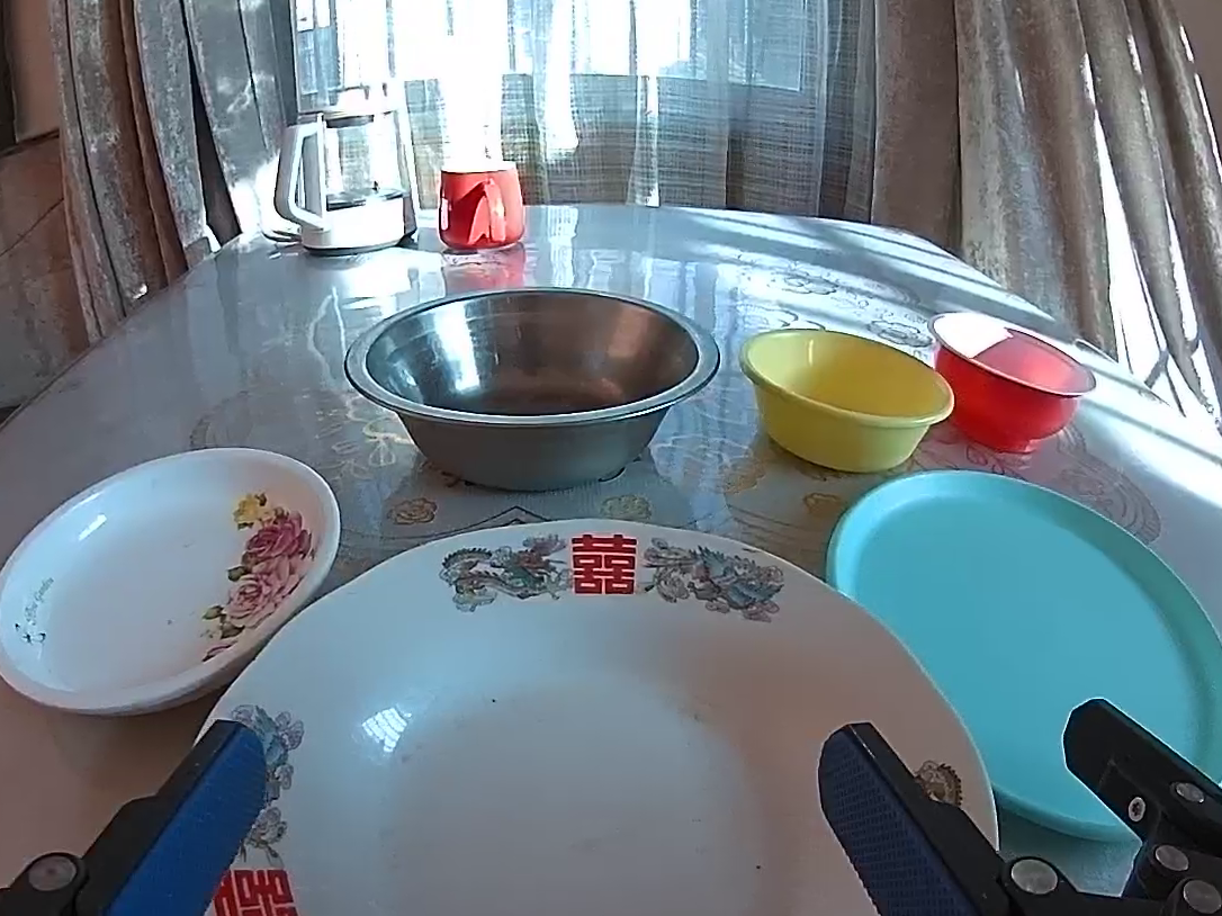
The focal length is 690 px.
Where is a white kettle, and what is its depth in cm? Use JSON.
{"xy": [344, 190], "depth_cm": 69.3}
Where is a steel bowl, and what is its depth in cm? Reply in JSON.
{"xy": [530, 393], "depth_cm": 38.3}
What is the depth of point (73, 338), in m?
1.255
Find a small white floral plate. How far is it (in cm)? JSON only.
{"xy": [153, 595], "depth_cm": 24.8}
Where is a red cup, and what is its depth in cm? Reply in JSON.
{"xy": [479, 207], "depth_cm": 63.2}
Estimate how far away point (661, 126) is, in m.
1.030
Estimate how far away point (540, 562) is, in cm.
22.0
